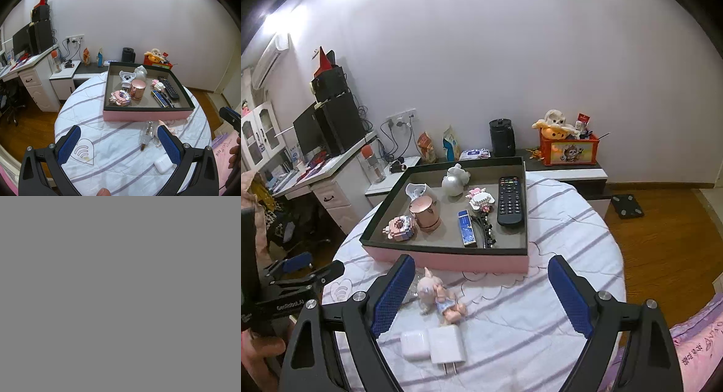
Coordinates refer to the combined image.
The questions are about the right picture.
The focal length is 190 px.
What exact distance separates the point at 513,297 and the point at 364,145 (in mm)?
1327

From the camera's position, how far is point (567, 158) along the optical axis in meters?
0.984

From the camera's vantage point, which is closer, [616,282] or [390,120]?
[616,282]

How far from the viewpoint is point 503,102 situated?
1055mm

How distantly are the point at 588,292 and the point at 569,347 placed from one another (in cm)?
16.8

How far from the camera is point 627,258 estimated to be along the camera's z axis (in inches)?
34.12

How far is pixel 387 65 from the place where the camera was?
90.9cm

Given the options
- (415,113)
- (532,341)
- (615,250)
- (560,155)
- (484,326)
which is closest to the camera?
(532,341)

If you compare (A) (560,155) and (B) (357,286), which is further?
(A) (560,155)

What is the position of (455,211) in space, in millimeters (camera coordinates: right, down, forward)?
(-53, 31, 376)

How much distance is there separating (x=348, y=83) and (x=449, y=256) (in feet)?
4.928

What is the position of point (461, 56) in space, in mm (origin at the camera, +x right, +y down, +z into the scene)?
(-114, -814, 891)

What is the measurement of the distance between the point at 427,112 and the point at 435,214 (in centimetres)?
101.2

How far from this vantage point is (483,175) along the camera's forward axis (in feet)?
1.417

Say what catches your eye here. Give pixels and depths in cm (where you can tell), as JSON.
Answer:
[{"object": "white charger plug", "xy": [446, 348], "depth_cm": 16.7}, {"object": "pink bedspread", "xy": [699, 344]}, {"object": "remote", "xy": [509, 200], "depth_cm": 35.0}, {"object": "black jug", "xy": [500, 138], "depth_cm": 105.1}, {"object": "small doll", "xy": [442, 299], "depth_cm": 21.2}, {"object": "red toy crate", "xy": [568, 148], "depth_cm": 94.7}]

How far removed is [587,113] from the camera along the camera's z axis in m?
1.011

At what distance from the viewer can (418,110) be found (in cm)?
112.0

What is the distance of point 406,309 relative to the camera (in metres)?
0.230
